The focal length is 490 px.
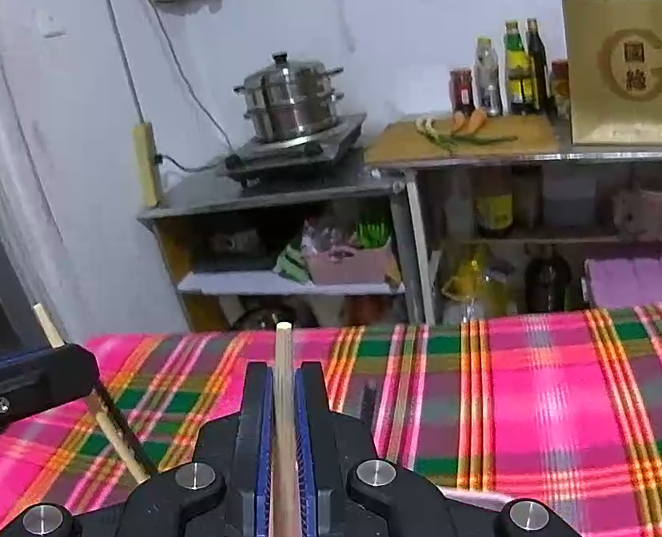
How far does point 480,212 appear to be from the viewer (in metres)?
1.361

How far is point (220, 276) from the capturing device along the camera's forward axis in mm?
1417

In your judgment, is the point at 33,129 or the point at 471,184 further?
the point at 471,184

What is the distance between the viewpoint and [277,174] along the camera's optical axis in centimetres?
118.1

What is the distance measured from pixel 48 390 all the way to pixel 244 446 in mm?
84

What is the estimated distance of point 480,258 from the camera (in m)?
1.444

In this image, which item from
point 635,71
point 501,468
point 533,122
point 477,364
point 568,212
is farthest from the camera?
point 568,212

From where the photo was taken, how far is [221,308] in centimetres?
160.0

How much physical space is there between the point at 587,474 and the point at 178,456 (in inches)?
14.19

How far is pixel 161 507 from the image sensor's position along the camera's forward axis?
0.224 feet

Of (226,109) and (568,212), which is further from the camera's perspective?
(226,109)

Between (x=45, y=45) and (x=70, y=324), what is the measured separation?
0.723m

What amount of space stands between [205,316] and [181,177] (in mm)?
452

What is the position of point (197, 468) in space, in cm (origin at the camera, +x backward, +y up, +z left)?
(-7.8, -3.5, 2.2)

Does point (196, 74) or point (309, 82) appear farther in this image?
point (196, 74)

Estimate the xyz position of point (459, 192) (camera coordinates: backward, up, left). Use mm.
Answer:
(-1353, 213, -366)

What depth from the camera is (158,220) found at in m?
1.323

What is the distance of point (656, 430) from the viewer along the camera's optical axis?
33.2 cm

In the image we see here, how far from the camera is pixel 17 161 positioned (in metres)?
0.964

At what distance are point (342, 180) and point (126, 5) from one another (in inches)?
32.60

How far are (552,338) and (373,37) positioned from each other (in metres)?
1.154

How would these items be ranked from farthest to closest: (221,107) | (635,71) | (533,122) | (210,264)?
(221,107), (210,264), (533,122), (635,71)

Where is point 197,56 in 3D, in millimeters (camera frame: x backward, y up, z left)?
(-1522, 724, 441)
